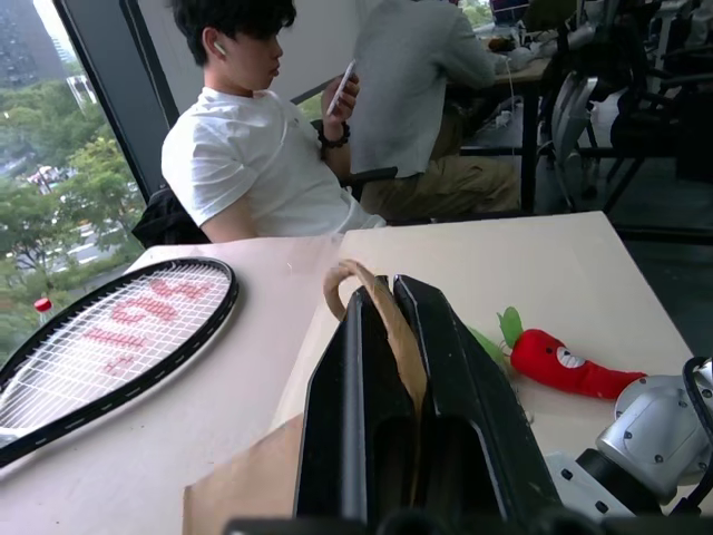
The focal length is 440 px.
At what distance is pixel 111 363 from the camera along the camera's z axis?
0.493 m

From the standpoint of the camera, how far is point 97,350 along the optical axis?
1.703ft

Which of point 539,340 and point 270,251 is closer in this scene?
point 539,340

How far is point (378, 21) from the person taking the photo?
128.1cm

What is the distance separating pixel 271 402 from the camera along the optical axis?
427 mm

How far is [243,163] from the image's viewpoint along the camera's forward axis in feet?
2.959

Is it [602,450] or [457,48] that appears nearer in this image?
[602,450]

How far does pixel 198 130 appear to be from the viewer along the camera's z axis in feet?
2.897

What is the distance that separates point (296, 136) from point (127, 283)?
0.535 m

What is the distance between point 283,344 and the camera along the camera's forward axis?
0.496 metres

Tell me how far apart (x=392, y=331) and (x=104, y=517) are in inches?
15.74

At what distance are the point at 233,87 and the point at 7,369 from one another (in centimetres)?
68.3

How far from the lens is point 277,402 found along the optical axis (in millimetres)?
425

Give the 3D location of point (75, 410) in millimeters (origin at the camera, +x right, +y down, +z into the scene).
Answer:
(-275, 140, 420)

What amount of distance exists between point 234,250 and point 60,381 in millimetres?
311

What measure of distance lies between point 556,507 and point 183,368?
19.45 inches

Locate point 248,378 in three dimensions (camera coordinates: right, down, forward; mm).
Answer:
(-113, 117, 460)

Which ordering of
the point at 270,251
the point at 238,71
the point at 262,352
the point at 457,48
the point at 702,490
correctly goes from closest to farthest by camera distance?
the point at 702,490 → the point at 262,352 → the point at 270,251 → the point at 238,71 → the point at 457,48

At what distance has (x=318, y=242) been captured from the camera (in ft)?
2.267

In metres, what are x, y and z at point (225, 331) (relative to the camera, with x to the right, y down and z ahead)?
(-0.160, 0.078, 0.536)

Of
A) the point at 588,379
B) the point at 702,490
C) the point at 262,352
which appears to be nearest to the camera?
the point at 702,490

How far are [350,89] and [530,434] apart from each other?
1165mm

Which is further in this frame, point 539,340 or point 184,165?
point 184,165
